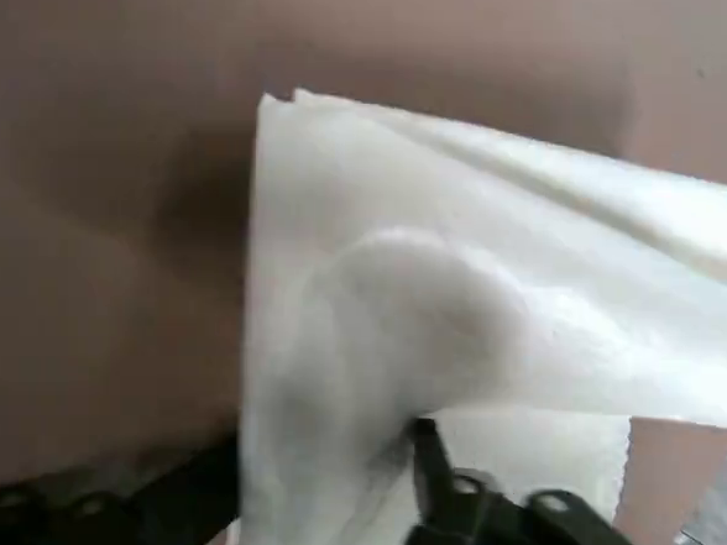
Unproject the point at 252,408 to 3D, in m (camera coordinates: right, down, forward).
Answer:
(-0.032, 0.039, 0.135)

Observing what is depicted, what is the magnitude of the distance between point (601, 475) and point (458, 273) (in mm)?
109

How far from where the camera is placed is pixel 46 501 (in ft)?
0.357

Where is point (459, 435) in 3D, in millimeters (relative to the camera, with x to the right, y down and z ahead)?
(33, 57, 166)

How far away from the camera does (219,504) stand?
114 millimetres

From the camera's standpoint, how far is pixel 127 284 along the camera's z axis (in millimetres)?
104

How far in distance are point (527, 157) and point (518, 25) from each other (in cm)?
3.9

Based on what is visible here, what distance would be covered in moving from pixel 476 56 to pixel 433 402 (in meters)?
0.108

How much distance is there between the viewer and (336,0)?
4.39 inches

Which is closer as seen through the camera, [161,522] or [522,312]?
[161,522]

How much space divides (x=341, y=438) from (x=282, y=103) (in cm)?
9.9

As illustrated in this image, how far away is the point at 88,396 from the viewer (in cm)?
10.6

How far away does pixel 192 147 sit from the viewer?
10.3cm

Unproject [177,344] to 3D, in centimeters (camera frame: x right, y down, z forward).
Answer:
(-4.5, 1.7, 11.4)

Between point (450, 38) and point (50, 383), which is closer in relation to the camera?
point (50, 383)

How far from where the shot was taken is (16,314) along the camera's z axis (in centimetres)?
9.3

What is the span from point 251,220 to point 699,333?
6.82 inches

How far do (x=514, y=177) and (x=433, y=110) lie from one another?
38 millimetres

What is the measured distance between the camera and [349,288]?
14.3 cm

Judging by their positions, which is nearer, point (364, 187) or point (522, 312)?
point (364, 187)

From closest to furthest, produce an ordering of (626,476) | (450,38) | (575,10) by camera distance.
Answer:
(450,38) → (575,10) → (626,476)

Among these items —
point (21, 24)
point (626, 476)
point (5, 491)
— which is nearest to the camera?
point (21, 24)

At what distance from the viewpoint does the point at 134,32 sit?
90 millimetres
